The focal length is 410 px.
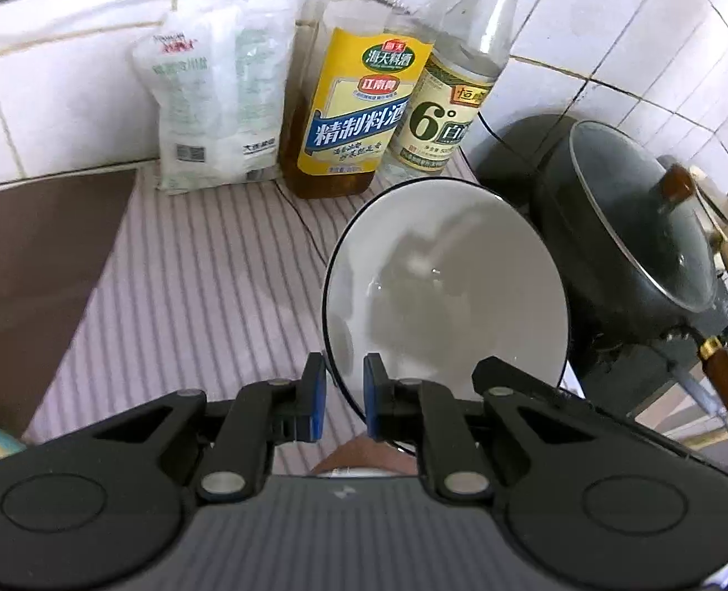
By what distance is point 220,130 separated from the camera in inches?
10.60

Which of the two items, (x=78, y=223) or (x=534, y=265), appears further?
(x=78, y=223)

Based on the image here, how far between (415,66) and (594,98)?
13.61 inches

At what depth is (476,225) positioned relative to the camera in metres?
0.183

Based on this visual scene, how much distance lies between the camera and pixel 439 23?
258mm

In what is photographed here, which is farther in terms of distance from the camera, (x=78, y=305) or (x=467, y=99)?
(x=467, y=99)

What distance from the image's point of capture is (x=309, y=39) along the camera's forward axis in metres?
0.268

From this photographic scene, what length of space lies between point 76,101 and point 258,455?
12.42 inches

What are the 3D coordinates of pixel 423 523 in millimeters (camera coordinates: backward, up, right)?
(-53, -32, 9)

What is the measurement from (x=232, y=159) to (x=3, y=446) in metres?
0.251

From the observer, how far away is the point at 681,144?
0.650m

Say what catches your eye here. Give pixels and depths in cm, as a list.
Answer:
- white bowl [449,285]: 19.3 cm
- yellow-label cooking wine bottle [354,113]: 27.2 cm
- vinegar bottle [454,90]: 28.7 cm
- salt bag [215,101]: 25.6 cm
- striped mat [204,285]: 28.2 cm

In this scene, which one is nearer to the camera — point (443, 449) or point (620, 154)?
point (443, 449)

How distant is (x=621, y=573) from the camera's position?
3.8 centimetres

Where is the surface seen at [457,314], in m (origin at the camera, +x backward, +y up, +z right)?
(-0.193, -0.009, 0.044)

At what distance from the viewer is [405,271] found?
0.615ft

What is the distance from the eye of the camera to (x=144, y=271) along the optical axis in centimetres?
27.0

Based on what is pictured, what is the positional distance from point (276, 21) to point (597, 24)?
338 mm
